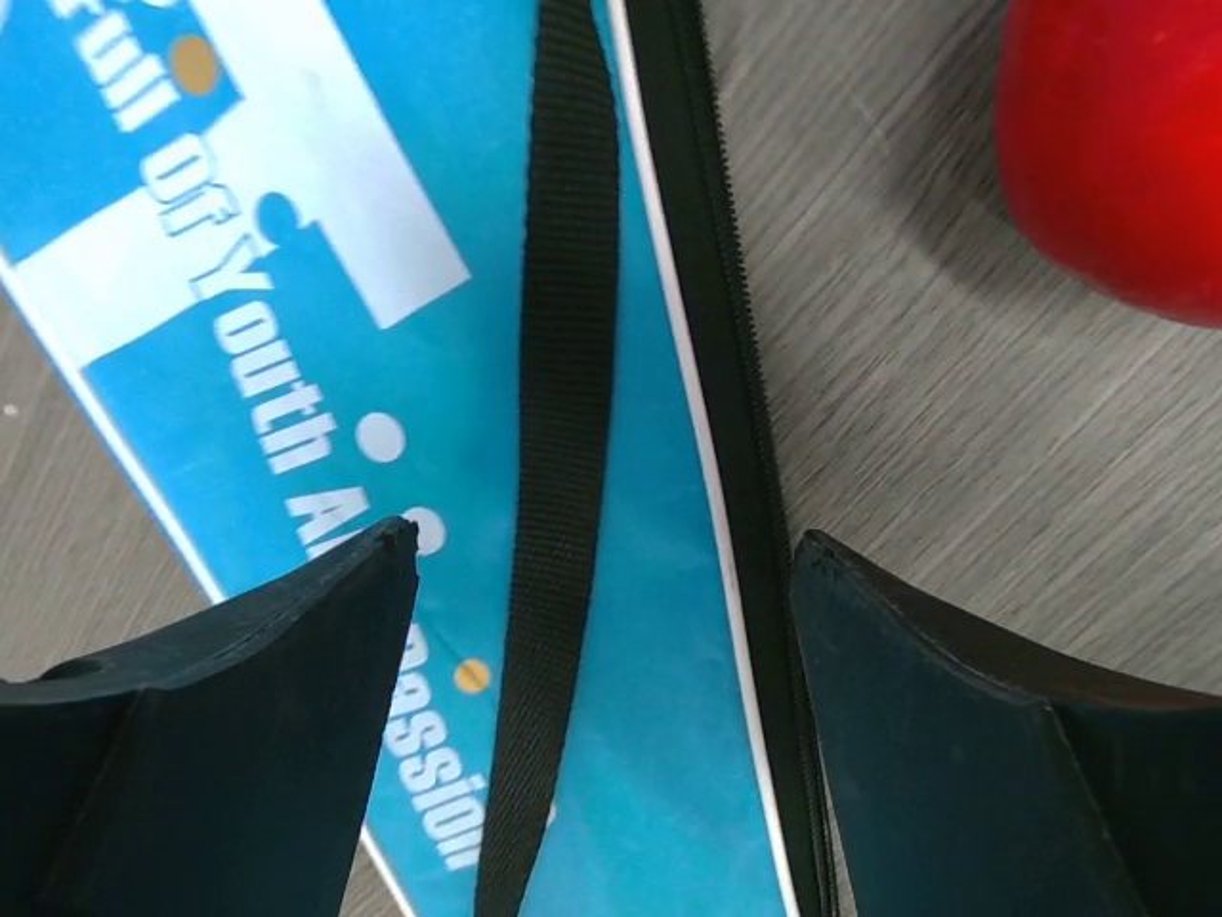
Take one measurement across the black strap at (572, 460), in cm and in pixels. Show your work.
Actual size ≈ 2.0 cm
Edge pixels: (520, 457), (606, 463)
Size in the image = √((606 − 520)² + (463 − 457)²) = 86 px
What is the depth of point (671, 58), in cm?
13.9
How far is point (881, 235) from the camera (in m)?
0.151
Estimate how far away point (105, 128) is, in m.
0.167
